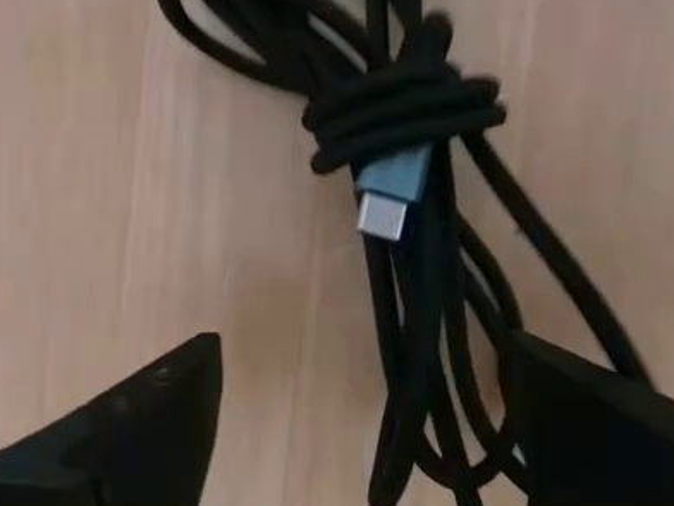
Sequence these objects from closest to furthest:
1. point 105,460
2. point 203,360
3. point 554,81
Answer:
point 105,460, point 203,360, point 554,81

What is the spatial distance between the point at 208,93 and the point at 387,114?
0.06m

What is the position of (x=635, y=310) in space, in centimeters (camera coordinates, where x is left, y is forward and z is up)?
(-6.9, 13.2, -1.3)

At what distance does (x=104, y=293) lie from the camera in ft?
0.45

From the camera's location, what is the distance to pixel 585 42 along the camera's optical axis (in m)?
0.13

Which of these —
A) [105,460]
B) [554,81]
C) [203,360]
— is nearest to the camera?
[105,460]

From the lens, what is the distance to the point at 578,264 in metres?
0.13

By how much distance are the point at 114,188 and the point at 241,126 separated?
0.115ft

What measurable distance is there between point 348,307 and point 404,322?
0.04m

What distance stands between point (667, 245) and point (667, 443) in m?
0.08

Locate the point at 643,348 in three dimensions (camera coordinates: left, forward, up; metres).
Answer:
(-0.071, 0.132, -0.022)

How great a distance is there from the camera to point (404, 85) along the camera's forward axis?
92 millimetres

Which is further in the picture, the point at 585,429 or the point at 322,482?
the point at 322,482

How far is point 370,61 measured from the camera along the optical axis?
10.8cm

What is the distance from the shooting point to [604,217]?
131mm

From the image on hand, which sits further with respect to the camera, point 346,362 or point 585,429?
point 346,362

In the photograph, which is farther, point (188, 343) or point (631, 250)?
point (631, 250)

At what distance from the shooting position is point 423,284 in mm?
95

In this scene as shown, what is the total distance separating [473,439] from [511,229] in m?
0.05

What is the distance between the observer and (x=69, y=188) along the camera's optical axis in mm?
134

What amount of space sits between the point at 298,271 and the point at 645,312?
0.267 ft

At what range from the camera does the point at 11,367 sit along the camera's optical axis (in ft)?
0.45

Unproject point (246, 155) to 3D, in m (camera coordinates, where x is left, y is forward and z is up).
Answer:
(0.022, 0.133, 0.023)
